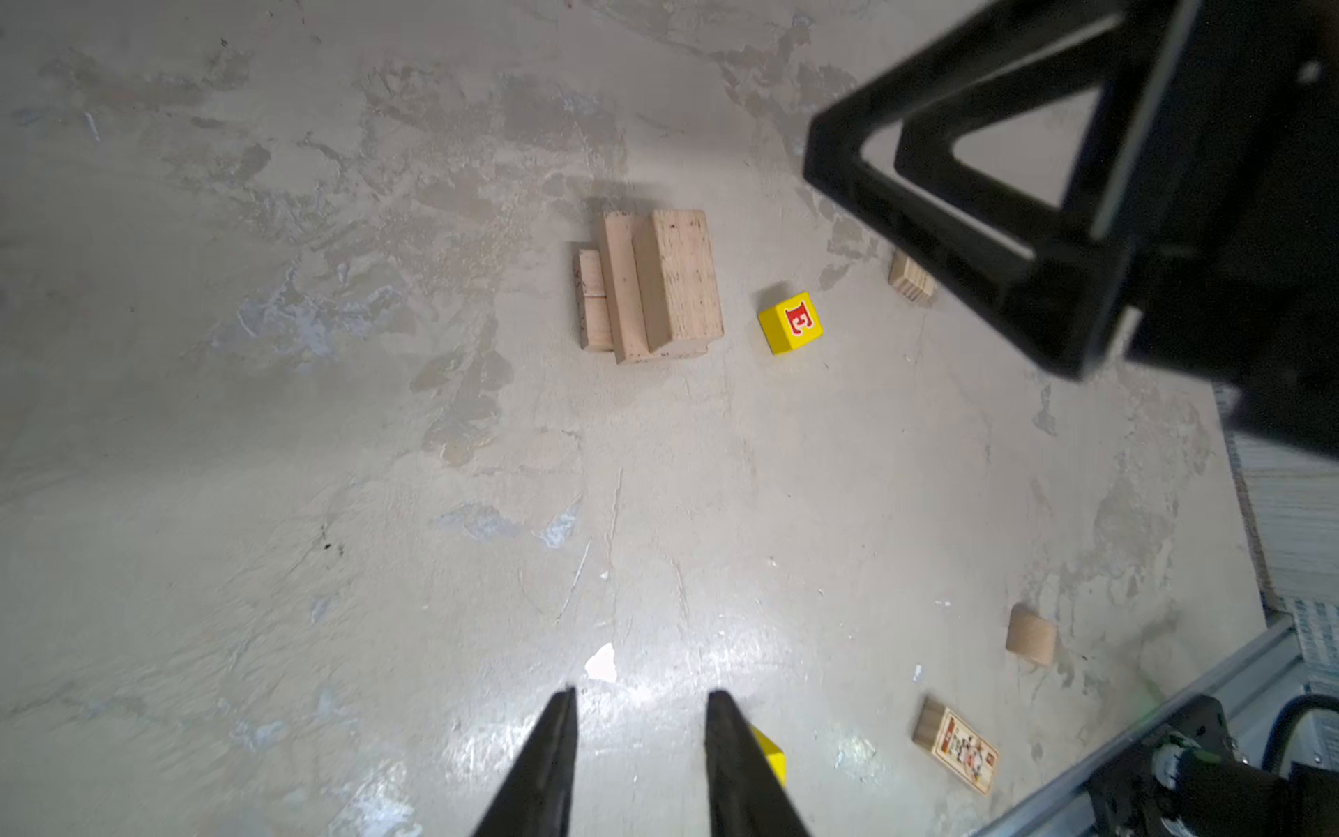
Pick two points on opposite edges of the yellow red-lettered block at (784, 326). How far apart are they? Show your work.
Real size ≈ 3.5 cm
Edges: (766, 335), (816, 312)
Size in the image = √((816 - 766)² + (335 - 312)²) = 55 px
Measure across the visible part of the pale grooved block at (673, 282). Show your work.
Real size ≈ 3.7 cm
Edges: (641, 287), (715, 276)
Size in the image = √((715 - 641)² + (287 - 276)²) = 75 px
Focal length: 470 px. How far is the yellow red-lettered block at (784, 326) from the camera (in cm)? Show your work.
Depth = focal length · real size / size in the image = 470 · 3.5 / 55 = 29.9 cm
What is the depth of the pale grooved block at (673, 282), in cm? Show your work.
Depth = focal length · real size / size in the image = 470 · 3.7 / 75 = 23.2 cm
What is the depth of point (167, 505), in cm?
19.2
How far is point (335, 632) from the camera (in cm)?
20.7
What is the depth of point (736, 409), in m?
0.295
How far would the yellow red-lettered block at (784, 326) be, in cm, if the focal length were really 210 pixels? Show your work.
Depth = focal length · real size / size in the image = 210 · 3.5 / 55 = 13.4 cm
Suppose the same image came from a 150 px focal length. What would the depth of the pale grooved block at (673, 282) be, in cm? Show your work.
Depth = focal length · real size / size in the image = 150 · 3.7 / 75 = 7.4 cm
